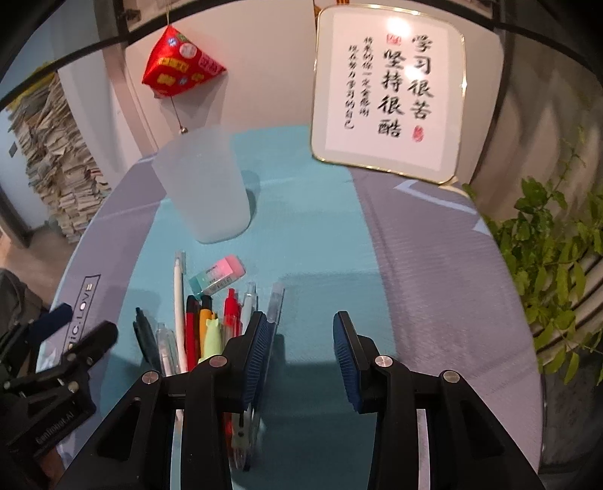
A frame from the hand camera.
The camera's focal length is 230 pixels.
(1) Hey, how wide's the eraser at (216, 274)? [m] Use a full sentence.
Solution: The eraser at (216, 274) measures 0.021 m across.
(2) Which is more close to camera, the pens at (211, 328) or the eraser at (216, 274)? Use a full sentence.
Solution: Comparing how far the pens at (211, 328) and the eraser at (216, 274) are from the camera, the nearer is the pens.
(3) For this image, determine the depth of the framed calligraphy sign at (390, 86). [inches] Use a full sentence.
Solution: The camera sees the framed calligraphy sign at (390, 86) at a depth of 8.2 in.
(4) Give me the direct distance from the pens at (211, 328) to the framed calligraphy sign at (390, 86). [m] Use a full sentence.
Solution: The Euclidean distance from the pens at (211, 328) to the framed calligraphy sign at (390, 86) measures 0.312 m.
